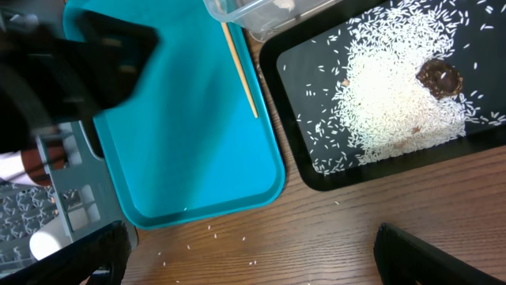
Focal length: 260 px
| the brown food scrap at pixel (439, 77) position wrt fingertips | Right by 189 mm, up by 23 mm, forward by 188 mm |
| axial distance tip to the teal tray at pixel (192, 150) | 280 mm |
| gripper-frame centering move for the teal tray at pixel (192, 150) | Left by 91 mm, down by 105 mm |
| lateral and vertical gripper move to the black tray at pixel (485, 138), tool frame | Right by 236 mm, down by 32 mm |
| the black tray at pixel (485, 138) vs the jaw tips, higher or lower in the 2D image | Higher |
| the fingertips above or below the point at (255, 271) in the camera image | Above |
